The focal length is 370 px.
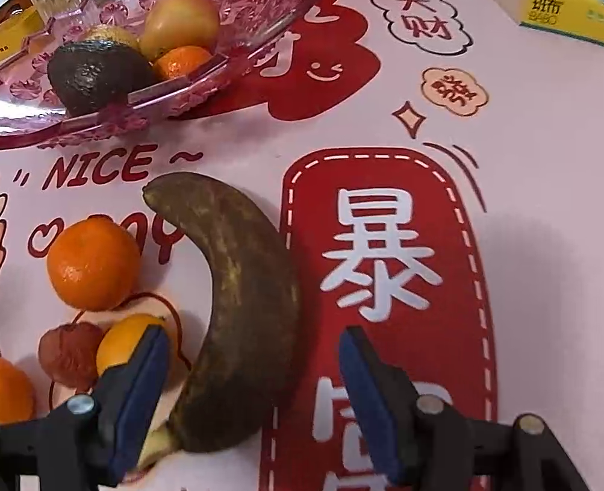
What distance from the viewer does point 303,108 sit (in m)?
0.223

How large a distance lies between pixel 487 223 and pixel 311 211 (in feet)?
0.297

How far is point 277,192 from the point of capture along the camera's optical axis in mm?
190

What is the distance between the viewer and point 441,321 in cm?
14.7

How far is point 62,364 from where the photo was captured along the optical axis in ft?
0.408

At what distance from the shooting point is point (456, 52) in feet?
0.824

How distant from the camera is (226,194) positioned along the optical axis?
6.05 inches

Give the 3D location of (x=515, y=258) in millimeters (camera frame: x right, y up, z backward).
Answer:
(105, -7, -158)

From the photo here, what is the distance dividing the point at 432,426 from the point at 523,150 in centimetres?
18.8

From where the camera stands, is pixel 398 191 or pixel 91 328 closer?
pixel 91 328

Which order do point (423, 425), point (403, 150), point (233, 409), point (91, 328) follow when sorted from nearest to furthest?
point (423, 425), point (233, 409), point (91, 328), point (403, 150)

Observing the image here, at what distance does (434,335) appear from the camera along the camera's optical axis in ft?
0.474

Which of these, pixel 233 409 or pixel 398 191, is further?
pixel 398 191

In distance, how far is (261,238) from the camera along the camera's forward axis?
141 millimetres

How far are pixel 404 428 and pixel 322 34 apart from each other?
29.8cm

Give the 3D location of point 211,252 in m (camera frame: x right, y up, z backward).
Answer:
(-0.036, -0.003, -0.143)

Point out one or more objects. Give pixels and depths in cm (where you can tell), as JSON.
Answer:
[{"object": "lychee", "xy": [69, 352], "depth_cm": 12.6}, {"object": "brown overripe banana", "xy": [238, 304], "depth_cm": 12.7}, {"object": "pink glass fruit tray", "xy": [24, 105]}, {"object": "avocado", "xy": [99, 72], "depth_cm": 16.7}]

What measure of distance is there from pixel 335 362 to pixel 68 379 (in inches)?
4.46
